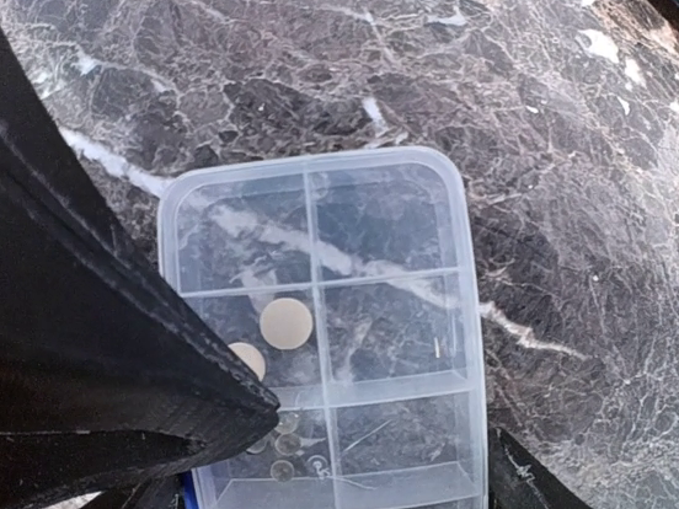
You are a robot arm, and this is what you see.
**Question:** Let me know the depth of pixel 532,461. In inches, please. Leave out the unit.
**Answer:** 2.9

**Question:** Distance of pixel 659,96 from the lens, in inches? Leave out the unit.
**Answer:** 4.2

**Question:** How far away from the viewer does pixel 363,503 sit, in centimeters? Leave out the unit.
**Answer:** 8.6

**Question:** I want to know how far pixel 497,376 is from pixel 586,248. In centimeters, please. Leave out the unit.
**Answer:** 4.3

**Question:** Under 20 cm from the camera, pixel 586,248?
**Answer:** yes

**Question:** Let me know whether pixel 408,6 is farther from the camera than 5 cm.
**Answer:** yes

